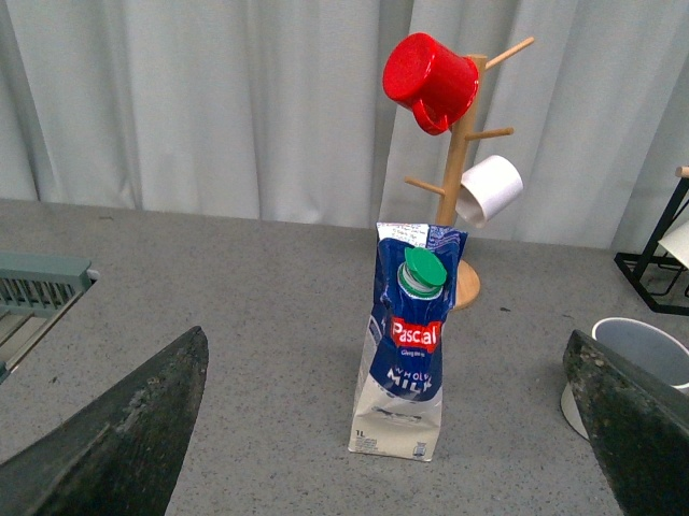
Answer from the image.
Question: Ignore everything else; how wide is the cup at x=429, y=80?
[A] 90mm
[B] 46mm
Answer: A

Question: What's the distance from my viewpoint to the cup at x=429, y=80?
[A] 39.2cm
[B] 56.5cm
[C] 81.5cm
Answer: A

